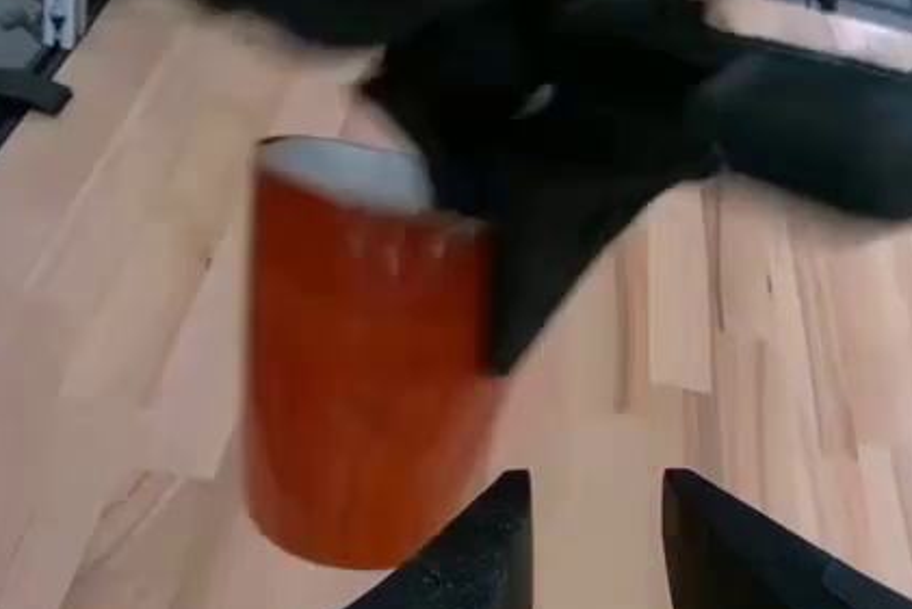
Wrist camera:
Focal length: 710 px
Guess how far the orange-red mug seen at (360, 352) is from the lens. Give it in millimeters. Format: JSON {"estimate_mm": 192}
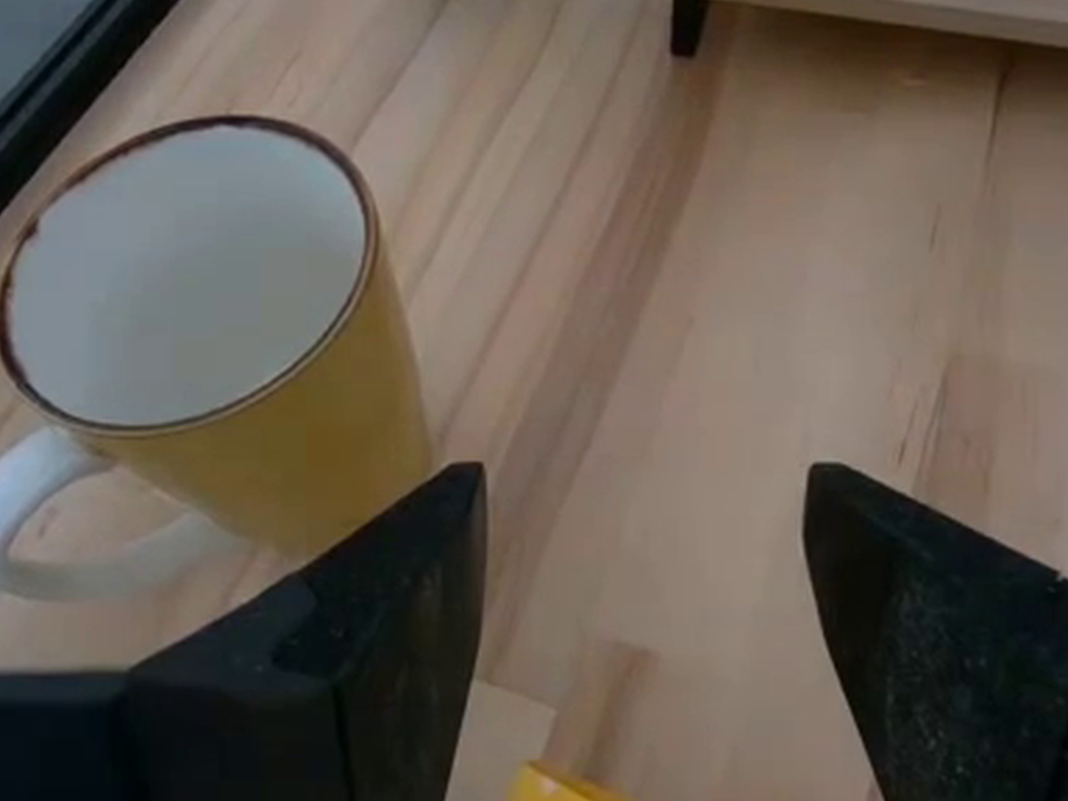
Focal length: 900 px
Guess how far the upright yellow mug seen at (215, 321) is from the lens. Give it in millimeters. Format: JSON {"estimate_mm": 212}
